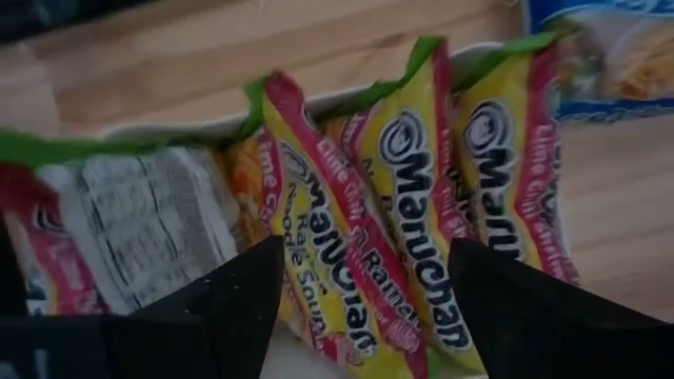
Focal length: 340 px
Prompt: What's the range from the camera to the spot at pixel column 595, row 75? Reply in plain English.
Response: The camera is 17.1 cm from the spot at pixel column 595, row 75.

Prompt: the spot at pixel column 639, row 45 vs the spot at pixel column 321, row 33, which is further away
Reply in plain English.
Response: The more distant is the spot at pixel column 321, row 33.

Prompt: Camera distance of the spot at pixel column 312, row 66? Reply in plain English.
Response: That's 21.1 cm.

